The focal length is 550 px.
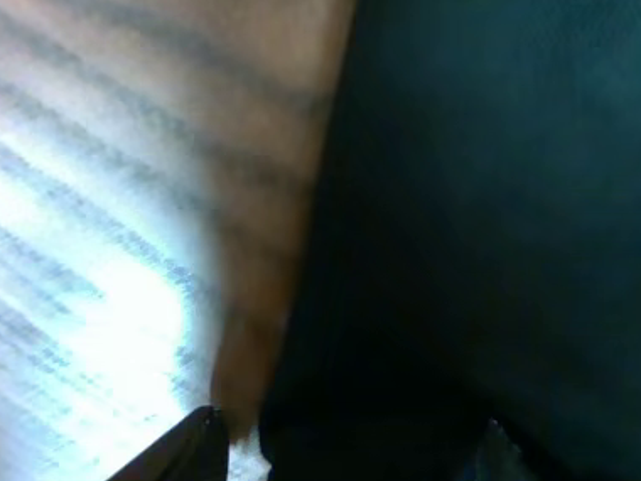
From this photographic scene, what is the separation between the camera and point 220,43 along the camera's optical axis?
7.9 cm

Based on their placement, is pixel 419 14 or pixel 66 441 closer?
pixel 419 14

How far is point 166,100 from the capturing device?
82 millimetres

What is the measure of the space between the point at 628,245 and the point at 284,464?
0.070 meters

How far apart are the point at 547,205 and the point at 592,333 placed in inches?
0.94

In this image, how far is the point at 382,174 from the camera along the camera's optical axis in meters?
0.083

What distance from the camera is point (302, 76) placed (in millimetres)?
80

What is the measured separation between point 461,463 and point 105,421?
0.212 ft

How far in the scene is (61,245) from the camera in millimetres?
90

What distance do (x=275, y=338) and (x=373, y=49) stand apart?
0.049 m

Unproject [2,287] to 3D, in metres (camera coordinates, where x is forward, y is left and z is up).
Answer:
(0.093, 0.052, -0.008)

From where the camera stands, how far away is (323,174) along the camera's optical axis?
3.31 inches

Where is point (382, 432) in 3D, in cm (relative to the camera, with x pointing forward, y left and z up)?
(9.6, -1.1, -3.4)

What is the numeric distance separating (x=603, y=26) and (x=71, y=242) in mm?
85

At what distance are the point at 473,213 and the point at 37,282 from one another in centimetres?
7.1

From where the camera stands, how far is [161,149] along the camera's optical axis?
0.084 metres

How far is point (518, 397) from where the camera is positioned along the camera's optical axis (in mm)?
93

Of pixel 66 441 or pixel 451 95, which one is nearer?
pixel 451 95

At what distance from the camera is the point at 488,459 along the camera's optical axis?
90mm

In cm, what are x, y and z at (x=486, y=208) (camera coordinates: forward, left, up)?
(8.3, -2.6, 0.5)
